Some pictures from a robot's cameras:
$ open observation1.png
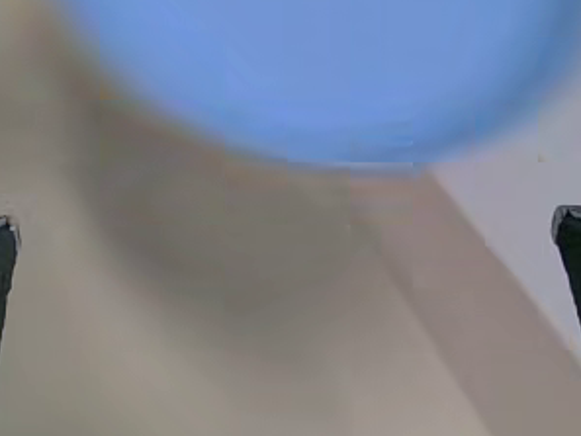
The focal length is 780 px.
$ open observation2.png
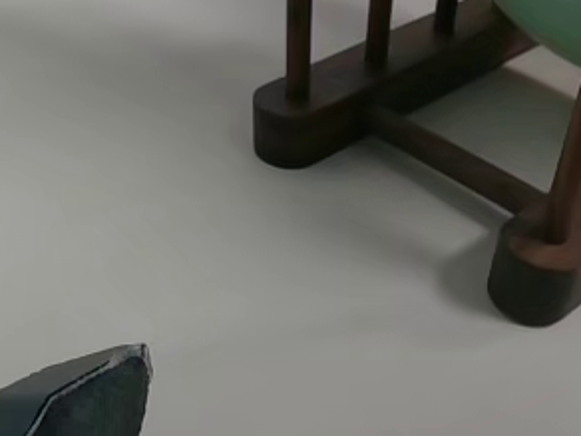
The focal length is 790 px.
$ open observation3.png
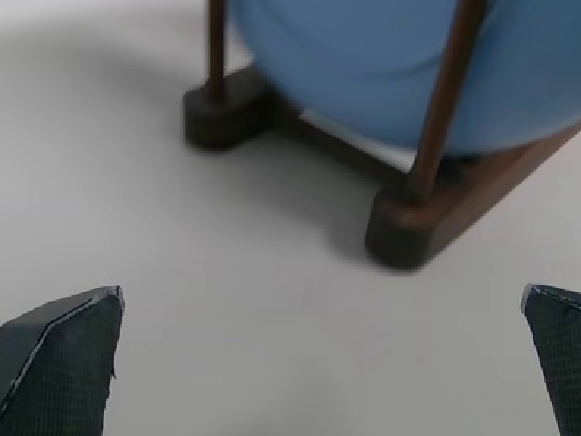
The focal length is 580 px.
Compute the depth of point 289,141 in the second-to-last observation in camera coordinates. 247 millimetres
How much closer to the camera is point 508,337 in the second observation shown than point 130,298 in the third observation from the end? 160 millimetres
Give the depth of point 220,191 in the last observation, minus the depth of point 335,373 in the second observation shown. 39 millimetres
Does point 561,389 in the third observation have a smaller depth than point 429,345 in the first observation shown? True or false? True
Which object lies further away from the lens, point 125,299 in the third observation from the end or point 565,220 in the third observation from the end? Point 125,299 in the third observation from the end
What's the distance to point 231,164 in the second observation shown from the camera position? 252 millimetres
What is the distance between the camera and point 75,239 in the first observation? 358 millimetres
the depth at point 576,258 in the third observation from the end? 102 millimetres
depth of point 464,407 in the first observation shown 472 millimetres
